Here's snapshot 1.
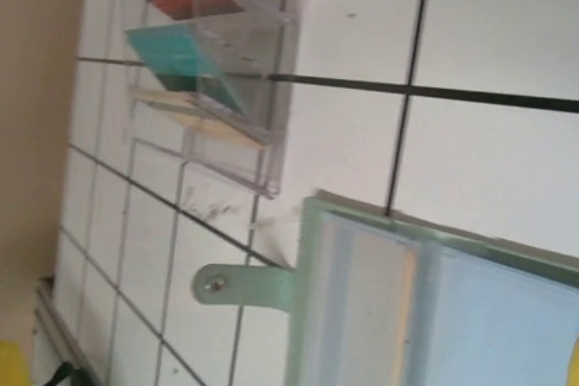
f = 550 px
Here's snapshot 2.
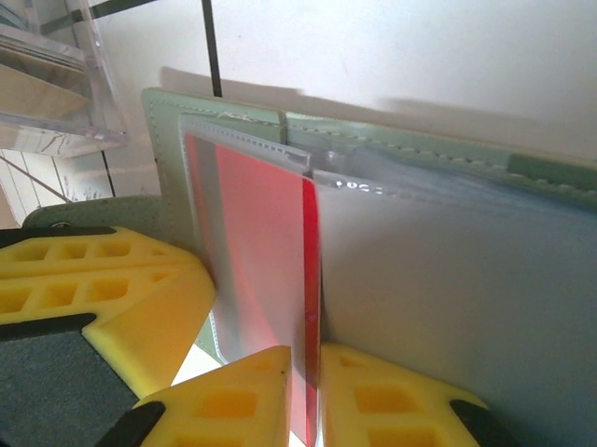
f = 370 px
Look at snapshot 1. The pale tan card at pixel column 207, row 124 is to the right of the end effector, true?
nope
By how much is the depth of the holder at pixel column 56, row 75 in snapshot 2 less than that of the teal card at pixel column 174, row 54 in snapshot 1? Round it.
15 centimetres
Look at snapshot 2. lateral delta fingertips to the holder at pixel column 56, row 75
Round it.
left: 9 centimetres
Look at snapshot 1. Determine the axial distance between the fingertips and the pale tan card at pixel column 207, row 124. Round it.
20 centimetres
